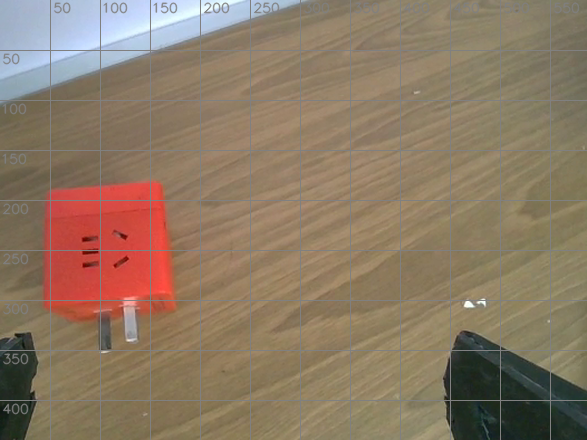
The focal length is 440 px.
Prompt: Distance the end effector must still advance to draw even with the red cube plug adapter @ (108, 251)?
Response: 10.8cm

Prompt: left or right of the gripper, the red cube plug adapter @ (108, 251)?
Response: Left

